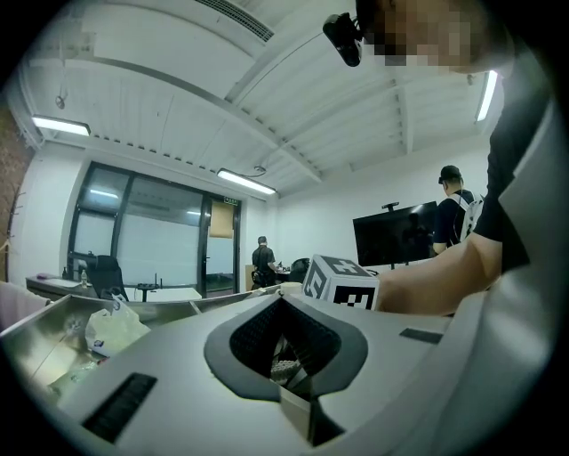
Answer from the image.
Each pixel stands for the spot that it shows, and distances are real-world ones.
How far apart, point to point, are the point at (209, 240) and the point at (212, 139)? Approximately 2.12 m.
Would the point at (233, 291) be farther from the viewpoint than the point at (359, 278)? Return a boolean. True
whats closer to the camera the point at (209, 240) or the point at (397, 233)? The point at (397, 233) is closer.
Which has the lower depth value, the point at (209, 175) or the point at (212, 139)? The point at (212, 139), by the look of it.
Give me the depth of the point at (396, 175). It's 2.05 m away.
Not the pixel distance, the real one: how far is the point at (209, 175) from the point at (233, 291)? Just about 2.88 m.
